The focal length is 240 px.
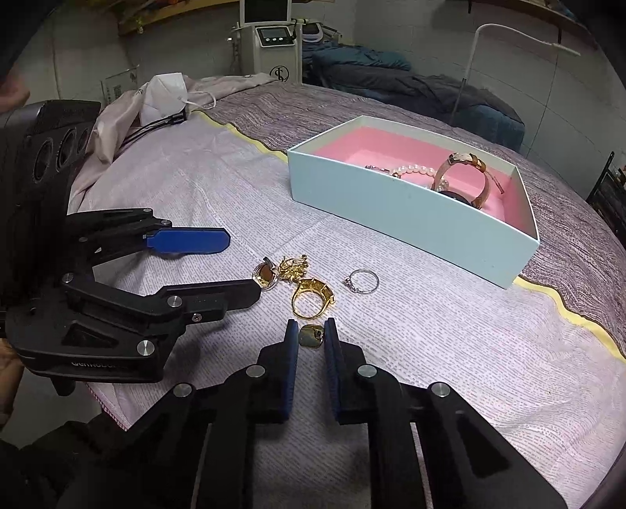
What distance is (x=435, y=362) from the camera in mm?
108

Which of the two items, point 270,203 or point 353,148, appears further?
point 353,148

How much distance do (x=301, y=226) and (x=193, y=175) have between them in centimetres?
14.4

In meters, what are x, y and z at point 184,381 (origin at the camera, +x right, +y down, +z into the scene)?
(-0.070, 0.063, 0.105)

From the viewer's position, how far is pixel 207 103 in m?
0.432

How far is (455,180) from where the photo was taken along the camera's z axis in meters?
0.233

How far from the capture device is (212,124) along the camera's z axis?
348 millimetres

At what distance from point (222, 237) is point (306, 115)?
32.0 cm

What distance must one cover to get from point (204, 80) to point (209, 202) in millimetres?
909

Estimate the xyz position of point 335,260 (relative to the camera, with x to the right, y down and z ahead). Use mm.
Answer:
(15, -2, 159)

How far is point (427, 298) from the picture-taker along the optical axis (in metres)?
0.135

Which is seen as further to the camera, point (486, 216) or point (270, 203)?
point (270, 203)

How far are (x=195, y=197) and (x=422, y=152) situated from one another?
0.251 metres

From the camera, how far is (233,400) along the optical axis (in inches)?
2.48

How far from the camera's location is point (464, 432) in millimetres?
47

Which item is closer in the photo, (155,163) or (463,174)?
(463,174)

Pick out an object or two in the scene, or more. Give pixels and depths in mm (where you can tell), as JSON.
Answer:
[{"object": "white face mask", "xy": [164, 95], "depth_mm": 320}, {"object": "gold ring", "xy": [312, 297]}]

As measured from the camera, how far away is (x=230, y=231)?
0.181 m
